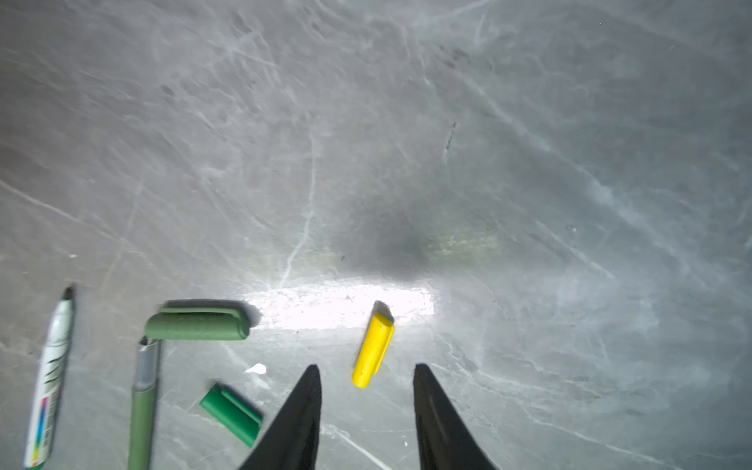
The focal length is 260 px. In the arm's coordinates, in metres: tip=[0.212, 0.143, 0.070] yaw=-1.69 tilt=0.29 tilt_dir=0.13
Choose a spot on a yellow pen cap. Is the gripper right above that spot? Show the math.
Yellow pen cap: at (374, 349)
Where the gripper would land: (376, 302)
Offset right in the image ≈ 0.000 m
Offset up in the image ≈ -0.023 m
Image right, in the arm's axes = (cos(yaw), sin(yaw)) = (cos(-1.69), sin(-1.69)) = (-0.119, -0.993)
Image up, in the arm's axes = (-sin(yaw), cos(yaw)) = (0.993, -0.119)
Move = offset right × image right + offset up × image up = 0.000 × (-0.119, -0.993) + (-0.023) × (0.993, -0.119) = (-0.023, 0.003) m
Goal = tip + move = (0.212, 0.143) + (-0.023, 0.003) = (0.189, 0.146) m
Length of the move = √((-0.023)² + 0.003²) = 0.023 m
Lined up (within 0.02 m)? 0.023 ≥ 0.02, so no
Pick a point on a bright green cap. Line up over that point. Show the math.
Bright green cap: at (231, 416)
Where the gripper would land: (376, 302)
Offset right in the image ≈ -0.088 m
Offset up in the image ≈ -0.070 m
Image right, in the arm's axes = (cos(yaw), sin(yaw)) = (cos(-1.69), sin(-1.69)) = (-0.119, -0.993)
Image up, in the arm's axes = (-sin(yaw), cos(yaw)) = (0.993, -0.119)
Move = offset right × image right + offset up × image up = -0.088 × (-0.119, -0.993) + (-0.070) × (0.993, -0.119) = (-0.059, 0.096) m
Goal = tip + move = (0.212, 0.143) + (-0.059, 0.096) = (0.153, 0.239) m
Length of the move = √((-0.059)² + 0.096²) = 0.113 m
Lined up already (within 0.02 m)? 0.113 ≥ 0.02, so no
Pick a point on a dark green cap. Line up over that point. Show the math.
Dark green cap: at (198, 322)
Where the gripper would land: (376, 302)
Offset right in the image ≈ -0.102 m
Offset up in the image ≈ -0.011 m
Image right, in the arm's axes = (cos(yaw), sin(yaw)) = (cos(-1.69), sin(-1.69)) = (-0.119, -0.993)
Image up, in the arm's axes = (-sin(yaw), cos(yaw)) = (0.993, -0.119)
Move = offset right × image right + offset up × image up = -0.102 × (-0.119, -0.993) + (-0.011) × (0.993, -0.119) = (0.001, 0.103) m
Goal = tip + move = (0.212, 0.143) + (0.001, 0.103) = (0.213, 0.246) m
Length of the move = √(0.001² + 0.103²) = 0.103 m
Lined up already (within 0.02 m)? 0.103 ≥ 0.02, so no
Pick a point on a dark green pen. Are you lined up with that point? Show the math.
Dark green pen: at (141, 407)
Where the gripper would land: (376, 302)
Offset right in the image ≈ -0.146 m
Offset up in the image ≈ -0.068 m
Image right, in the arm's axes = (cos(yaw), sin(yaw)) = (cos(-1.69), sin(-1.69)) = (-0.119, -0.993)
Image up, in the arm's axes = (-sin(yaw), cos(yaw)) = (0.993, -0.119)
Move = offset right × image right + offset up × image up = -0.146 × (-0.119, -0.993) + (-0.068) × (0.993, -0.119) = (-0.050, 0.153) m
Goal = tip + move = (0.212, 0.143) + (-0.050, 0.153) = (0.162, 0.296) m
Length of the move = √((-0.050)² + 0.153²) = 0.161 m
Lined up (within 0.02 m)? 0.161 ≥ 0.02, so no
